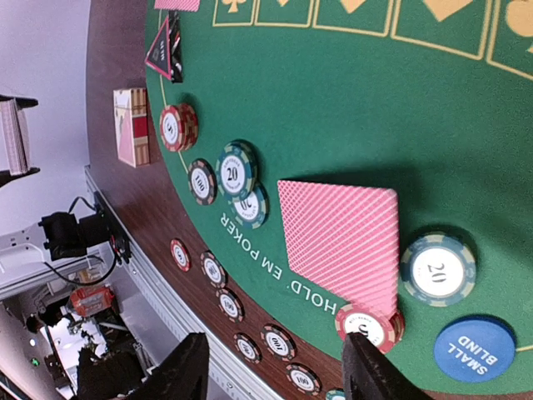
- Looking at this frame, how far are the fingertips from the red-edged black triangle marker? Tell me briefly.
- approx 25.0 cm
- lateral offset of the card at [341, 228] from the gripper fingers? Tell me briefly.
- My estimate is 3.6 cm to the right.
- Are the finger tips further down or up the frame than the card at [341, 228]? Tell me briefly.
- In the frame, the finger tips appear further down.
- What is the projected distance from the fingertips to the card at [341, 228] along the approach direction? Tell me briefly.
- 6.5 cm from the fingertips.
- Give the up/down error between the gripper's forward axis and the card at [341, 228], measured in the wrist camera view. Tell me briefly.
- Estimate: 1.3 cm up.
